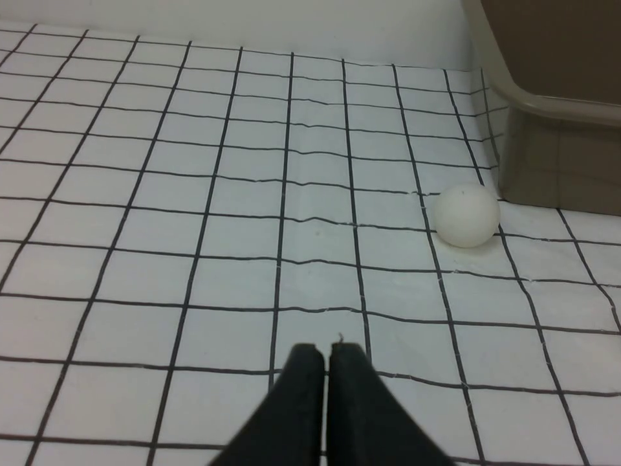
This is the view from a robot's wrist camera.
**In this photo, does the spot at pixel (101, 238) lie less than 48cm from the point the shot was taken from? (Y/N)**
Y

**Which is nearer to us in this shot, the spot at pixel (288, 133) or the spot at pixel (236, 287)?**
The spot at pixel (236, 287)

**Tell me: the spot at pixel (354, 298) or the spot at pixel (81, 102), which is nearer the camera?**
The spot at pixel (354, 298)

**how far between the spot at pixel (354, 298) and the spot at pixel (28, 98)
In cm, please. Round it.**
30cm

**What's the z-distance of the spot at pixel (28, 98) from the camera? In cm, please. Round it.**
45cm

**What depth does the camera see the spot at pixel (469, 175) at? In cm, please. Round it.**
43cm

